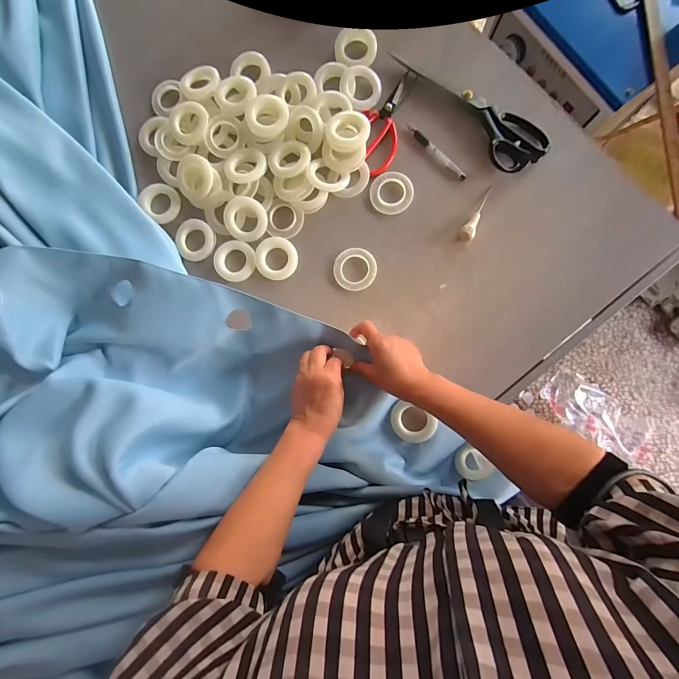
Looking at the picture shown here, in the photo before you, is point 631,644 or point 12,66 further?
point 12,66

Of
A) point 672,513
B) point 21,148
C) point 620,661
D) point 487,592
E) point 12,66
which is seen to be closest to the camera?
point 620,661

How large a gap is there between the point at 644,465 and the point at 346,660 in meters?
1.614

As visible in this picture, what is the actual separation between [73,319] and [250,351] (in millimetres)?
263

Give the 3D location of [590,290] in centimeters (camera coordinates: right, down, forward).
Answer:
(39.7, -7.8, 51.1)

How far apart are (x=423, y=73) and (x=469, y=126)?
12.1cm

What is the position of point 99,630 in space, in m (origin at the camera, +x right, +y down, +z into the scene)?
(-0.330, 0.400, 0.445)

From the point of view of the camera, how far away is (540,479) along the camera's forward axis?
1.092 ft

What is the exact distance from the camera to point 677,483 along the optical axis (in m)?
1.252

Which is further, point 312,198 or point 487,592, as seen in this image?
point 312,198

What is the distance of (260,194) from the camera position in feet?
1.785

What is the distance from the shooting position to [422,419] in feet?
1.663

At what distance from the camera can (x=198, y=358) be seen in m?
0.503

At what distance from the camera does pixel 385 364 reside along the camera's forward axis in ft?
1.459

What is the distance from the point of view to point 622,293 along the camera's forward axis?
0.505 meters

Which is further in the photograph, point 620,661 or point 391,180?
point 391,180

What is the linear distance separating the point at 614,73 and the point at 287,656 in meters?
1.042

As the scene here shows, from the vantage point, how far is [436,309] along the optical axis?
1.701ft

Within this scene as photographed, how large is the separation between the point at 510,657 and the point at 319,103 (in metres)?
0.675

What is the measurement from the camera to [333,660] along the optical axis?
0.601 feet

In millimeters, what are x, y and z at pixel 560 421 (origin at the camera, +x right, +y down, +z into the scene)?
(853, 318, 1250)

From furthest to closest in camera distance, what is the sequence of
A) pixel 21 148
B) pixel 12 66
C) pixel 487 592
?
1. pixel 12 66
2. pixel 21 148
3. pixel 487 592

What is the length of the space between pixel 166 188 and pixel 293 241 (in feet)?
0.829
